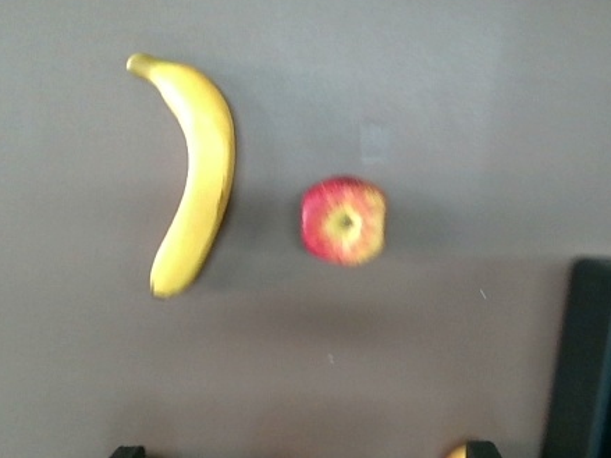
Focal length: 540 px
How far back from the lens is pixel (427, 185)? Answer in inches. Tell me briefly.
About 18 inches.
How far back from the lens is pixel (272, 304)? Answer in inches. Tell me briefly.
About 19 inches.
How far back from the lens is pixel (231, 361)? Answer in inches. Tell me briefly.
About 19 inches.
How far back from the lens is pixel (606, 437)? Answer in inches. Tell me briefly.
About 19 inches.
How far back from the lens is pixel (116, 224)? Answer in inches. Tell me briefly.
About 18 inches.
